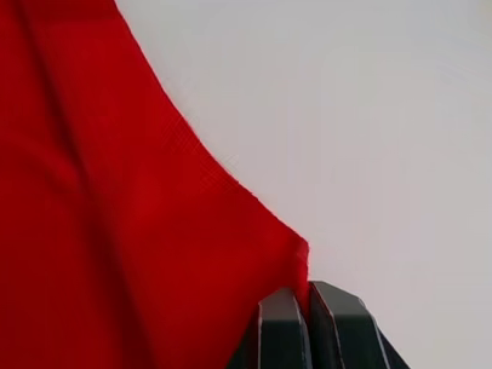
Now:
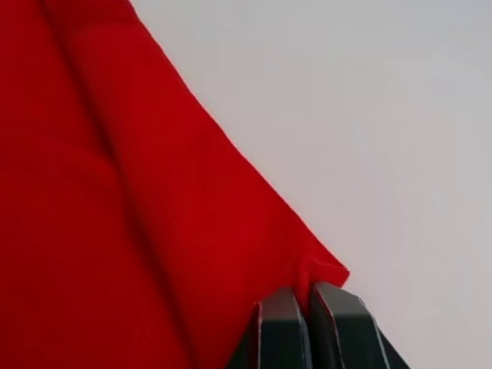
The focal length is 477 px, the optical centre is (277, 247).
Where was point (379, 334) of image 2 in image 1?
on the gripper
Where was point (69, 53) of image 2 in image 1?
[35, 48]
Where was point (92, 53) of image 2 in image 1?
[57, 51]
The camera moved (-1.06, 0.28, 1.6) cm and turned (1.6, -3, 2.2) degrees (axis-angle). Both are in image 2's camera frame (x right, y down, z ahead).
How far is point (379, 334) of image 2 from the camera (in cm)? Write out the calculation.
Same point in image 1: it moves with the camera, so can't triangulate
Estimated depth ≈ 7.2 cm
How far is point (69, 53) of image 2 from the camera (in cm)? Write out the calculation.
Same point in image 1: (35, 48)
Lens distortion: small
With the camera's turn undone = (35, 48) rotated by (-1.6, 3, -2.2) degrees = (61, 77)
Disparity in y = 77 - 53 = 24 px
Pixels from centre = 77 - 247 = -170 px
Depth = (focal length · move down - pixels from centre · move ahead) / disparity = (477 · 0.28 - (-170) · 1.6) / 24 = (133.56 - (-272)) / 24 = 405.56 / 24 = 16.9 cm
